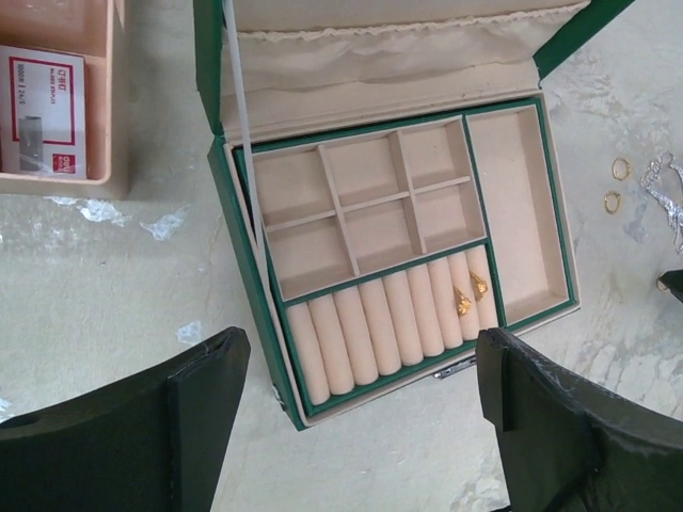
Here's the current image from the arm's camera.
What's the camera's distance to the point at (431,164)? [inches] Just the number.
12.0
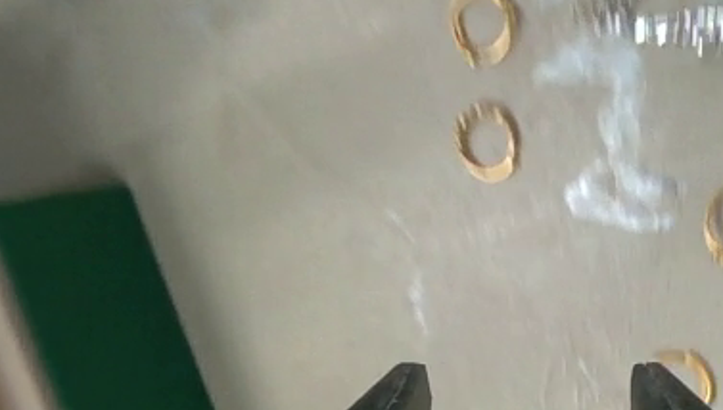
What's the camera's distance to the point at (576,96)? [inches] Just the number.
9.3
